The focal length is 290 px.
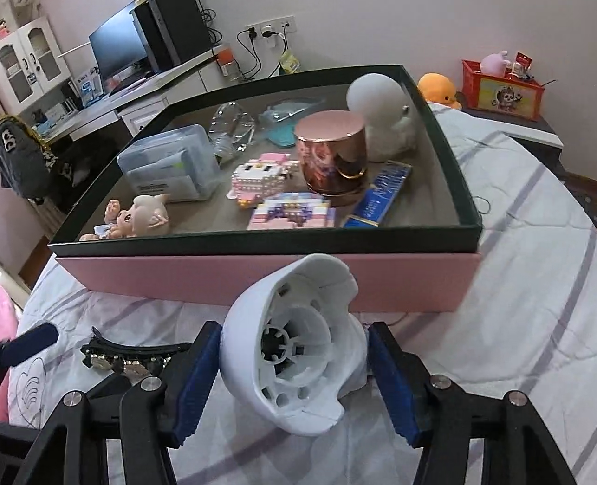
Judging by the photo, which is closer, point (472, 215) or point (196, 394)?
point (196, 394)

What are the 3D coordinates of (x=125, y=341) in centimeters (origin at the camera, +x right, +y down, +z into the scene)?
(-11.5, 6.5, 15.7)

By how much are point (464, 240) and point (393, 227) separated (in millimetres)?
29

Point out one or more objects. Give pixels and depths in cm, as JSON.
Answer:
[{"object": "pink box", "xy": [414, 283], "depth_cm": 11.6}, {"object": "copper tin", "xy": [333, 155], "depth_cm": 16.7}, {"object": "white lamp", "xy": [382, 109], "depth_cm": 18.0}, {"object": "white hollow plastic shell", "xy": [293, 350], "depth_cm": 9.8}]

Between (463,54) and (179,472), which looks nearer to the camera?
(179,472)

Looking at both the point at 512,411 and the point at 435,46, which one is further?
the point at 435,46

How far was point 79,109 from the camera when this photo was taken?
162.6cm

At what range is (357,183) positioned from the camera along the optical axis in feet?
0.601

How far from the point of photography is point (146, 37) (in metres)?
0.863

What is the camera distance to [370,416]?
0.348ft

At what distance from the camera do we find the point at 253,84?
10.94 inches

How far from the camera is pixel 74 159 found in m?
1.308

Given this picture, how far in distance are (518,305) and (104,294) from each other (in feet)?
0.938

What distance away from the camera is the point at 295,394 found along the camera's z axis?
0.086m

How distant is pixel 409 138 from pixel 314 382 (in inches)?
7.62

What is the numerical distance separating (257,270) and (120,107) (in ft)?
4.269

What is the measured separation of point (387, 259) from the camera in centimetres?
10.7

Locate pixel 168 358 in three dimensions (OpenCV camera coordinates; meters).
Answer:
(-0.073, 0.064, 0.140)
